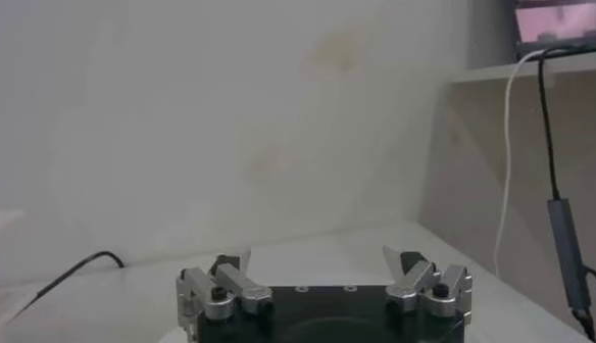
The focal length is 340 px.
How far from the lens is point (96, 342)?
387 millimetres

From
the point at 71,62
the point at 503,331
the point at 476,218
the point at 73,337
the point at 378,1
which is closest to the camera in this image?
the point at 503,331

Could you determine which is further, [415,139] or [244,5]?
[415,139]

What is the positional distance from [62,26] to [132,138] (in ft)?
0.617

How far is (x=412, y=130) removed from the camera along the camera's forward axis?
2.091ft

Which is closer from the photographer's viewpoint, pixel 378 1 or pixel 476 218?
pixel 378 1

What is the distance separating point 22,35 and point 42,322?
1.344 ft

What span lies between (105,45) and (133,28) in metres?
0.050

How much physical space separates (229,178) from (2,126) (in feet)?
1.142

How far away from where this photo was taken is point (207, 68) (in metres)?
0.552

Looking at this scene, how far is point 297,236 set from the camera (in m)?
0.627

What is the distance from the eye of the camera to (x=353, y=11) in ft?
1.903

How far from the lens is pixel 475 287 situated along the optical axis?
1.368 ft

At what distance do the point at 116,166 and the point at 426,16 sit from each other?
0.596 m

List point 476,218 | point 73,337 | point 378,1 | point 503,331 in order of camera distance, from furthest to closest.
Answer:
point 476,218 > point 378,1 > point 73,337 > point 503,331

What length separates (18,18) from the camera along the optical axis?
497 mm

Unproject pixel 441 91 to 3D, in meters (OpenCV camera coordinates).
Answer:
(0.273, -0.152, 0.635)

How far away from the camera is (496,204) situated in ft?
2.287

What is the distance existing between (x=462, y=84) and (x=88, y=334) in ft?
2.351

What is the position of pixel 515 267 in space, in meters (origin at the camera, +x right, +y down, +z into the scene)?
(0.479, 0.212, 0.722)

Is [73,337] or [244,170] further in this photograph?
[244,170]

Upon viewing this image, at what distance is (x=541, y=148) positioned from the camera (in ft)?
2.211

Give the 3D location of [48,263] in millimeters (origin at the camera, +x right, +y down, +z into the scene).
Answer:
(-414, 153, 555)
